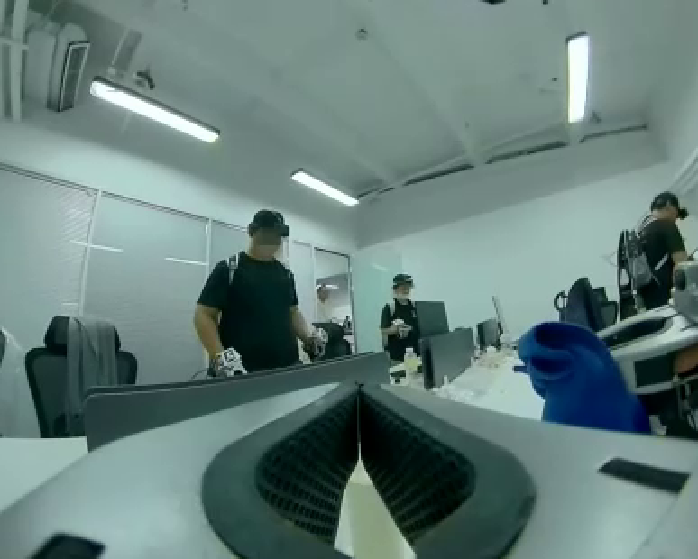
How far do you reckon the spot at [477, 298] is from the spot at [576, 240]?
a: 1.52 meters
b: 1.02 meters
a
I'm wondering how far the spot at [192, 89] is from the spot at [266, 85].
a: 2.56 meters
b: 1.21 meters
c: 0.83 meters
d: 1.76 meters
c
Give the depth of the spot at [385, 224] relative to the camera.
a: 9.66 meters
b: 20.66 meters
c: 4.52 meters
c
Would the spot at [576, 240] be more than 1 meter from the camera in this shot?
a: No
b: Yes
b
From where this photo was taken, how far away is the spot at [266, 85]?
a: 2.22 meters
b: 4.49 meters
a
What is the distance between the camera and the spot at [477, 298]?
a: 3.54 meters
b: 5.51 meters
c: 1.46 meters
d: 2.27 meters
a
